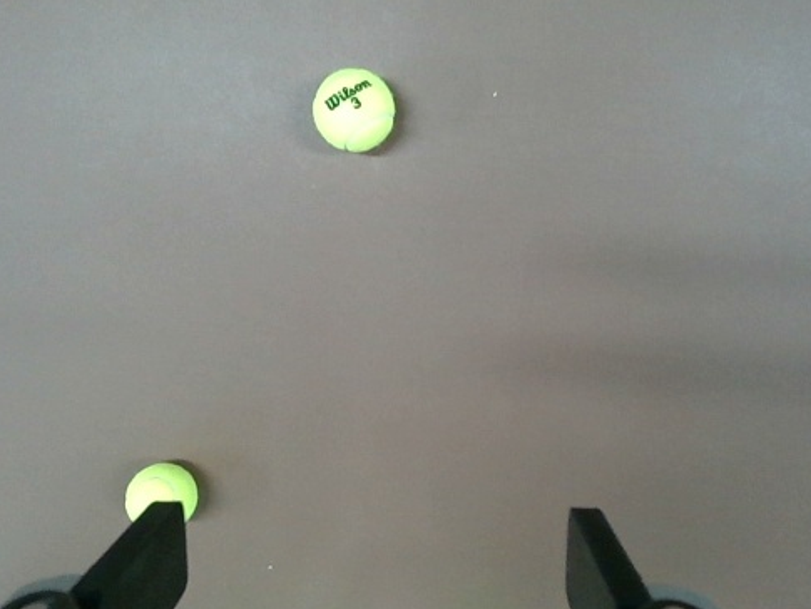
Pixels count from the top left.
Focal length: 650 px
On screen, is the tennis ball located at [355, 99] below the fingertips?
no
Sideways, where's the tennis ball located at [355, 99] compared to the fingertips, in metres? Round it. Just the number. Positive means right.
-0.04
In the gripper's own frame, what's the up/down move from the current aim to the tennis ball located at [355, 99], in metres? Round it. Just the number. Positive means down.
-0.19
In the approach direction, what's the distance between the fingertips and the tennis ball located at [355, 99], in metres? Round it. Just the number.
0.38
